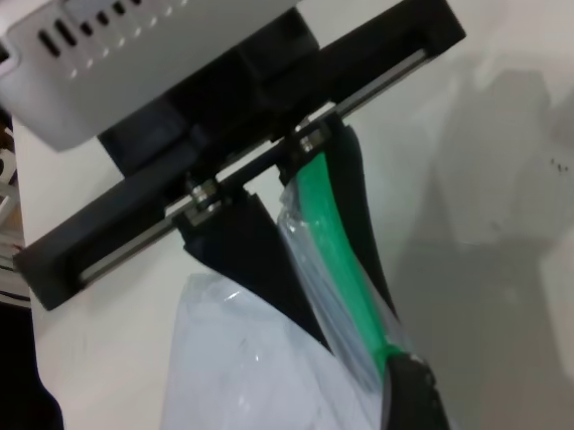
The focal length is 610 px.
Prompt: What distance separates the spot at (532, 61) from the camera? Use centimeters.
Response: 22 centimeters.

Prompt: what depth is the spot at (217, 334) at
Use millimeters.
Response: It's 298 millimeters away.

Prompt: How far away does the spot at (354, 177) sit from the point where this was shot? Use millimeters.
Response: Somewhere near 150 millimeters.

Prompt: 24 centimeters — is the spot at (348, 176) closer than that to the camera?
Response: yes

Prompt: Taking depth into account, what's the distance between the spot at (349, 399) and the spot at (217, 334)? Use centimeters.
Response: Estimated: 9 centimeters.

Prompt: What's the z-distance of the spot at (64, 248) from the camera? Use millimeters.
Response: I'd say 147 millimeters.

